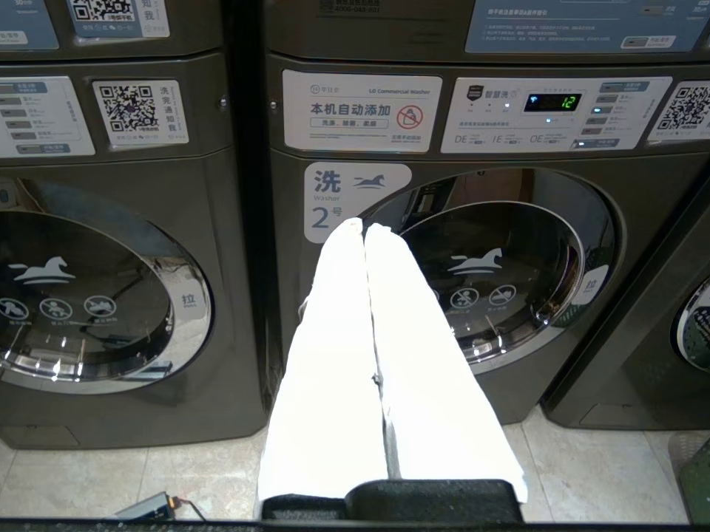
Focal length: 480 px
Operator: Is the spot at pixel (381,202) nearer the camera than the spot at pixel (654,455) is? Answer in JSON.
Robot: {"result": true}
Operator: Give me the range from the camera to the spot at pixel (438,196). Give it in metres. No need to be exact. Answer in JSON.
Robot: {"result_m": 0.72}
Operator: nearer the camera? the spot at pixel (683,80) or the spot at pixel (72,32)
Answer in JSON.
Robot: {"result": "spot at pixel (72,32)"}
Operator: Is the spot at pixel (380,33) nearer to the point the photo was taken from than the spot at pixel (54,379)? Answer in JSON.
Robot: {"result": true}
